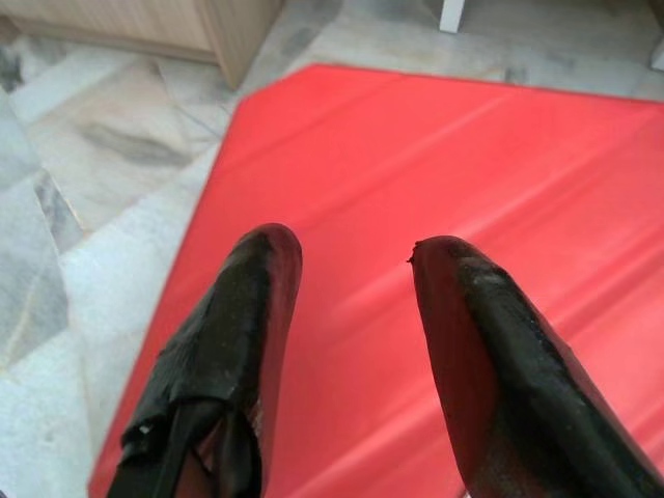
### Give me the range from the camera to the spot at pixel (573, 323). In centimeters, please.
15.7 cm

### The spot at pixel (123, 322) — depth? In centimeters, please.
63.3 cm

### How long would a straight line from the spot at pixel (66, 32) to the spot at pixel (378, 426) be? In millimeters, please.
1001 mm

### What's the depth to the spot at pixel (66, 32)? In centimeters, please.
83.2 cm

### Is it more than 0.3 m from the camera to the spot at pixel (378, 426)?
no

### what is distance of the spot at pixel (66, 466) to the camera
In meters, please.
0.551 m

